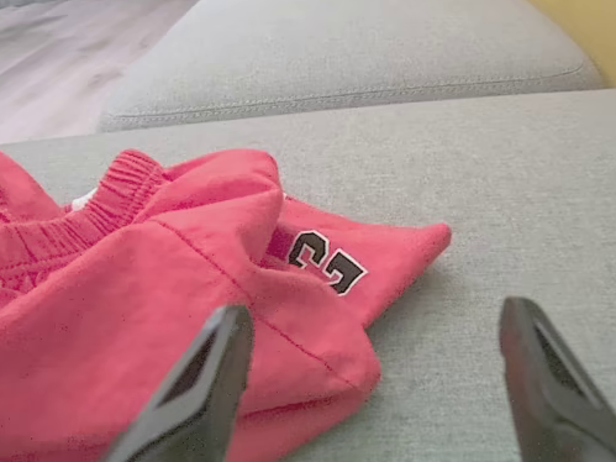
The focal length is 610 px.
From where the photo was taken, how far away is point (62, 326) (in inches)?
6.75

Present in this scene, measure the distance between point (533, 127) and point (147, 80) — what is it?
0.464m

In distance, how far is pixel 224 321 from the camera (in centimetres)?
10.3

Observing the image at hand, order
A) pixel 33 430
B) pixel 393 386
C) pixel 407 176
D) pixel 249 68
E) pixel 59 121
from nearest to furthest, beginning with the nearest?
pixel 33 430
pixel 393 386
pixel 407 176
pixel 249 68
pixel 59 121

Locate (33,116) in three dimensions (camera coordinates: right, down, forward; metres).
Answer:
(-0.790, -0.327, 1.868)

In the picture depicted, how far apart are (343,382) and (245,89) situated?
0.506 meters

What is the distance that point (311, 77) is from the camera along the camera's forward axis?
2.102ft

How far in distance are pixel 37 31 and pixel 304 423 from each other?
3.232 metres

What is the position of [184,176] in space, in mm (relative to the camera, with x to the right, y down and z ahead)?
(-46, -20, 235)

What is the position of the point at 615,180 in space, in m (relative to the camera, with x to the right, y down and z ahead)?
(0.154, -0.025, 0.296)

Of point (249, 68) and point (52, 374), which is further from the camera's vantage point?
point (249, 68)

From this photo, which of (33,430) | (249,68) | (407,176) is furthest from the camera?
(249,68)

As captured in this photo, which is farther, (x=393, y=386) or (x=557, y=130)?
(x=557, y=130)

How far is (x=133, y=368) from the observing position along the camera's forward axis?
0.558 feet

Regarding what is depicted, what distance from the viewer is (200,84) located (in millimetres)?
665

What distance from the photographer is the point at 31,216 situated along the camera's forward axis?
227mm

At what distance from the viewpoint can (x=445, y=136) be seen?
1.227ft

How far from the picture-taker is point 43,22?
316.2 centimetres

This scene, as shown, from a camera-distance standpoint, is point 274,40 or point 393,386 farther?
point 274,40

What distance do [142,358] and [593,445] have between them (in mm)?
129

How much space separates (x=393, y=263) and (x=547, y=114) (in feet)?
0.734

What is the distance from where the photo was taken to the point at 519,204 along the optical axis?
0.285 m
